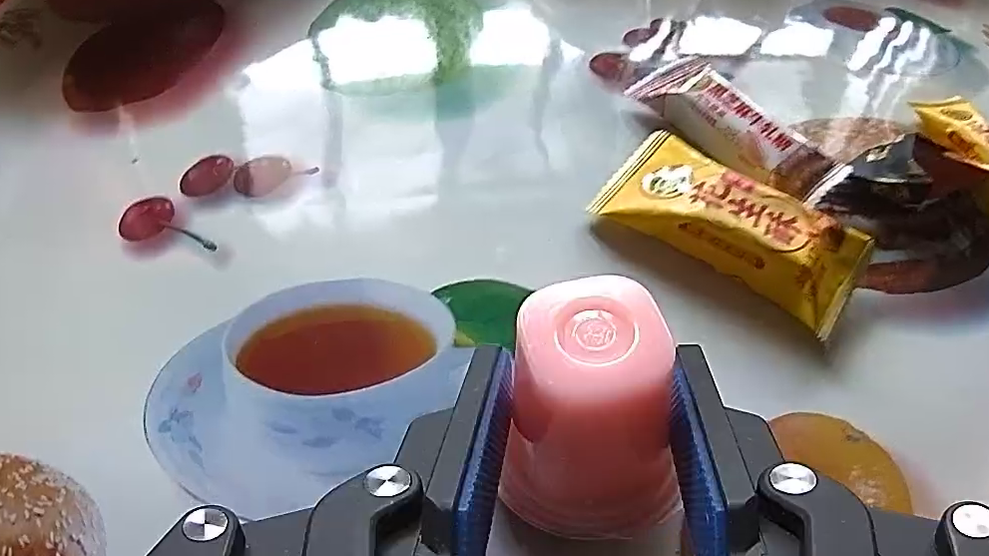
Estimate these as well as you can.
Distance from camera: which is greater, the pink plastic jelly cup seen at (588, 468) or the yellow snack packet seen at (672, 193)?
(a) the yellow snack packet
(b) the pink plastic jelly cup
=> (a)
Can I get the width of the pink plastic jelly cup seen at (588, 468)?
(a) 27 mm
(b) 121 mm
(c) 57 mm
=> (a)
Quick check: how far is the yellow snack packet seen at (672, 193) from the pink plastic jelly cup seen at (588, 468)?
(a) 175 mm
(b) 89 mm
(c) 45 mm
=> (b)
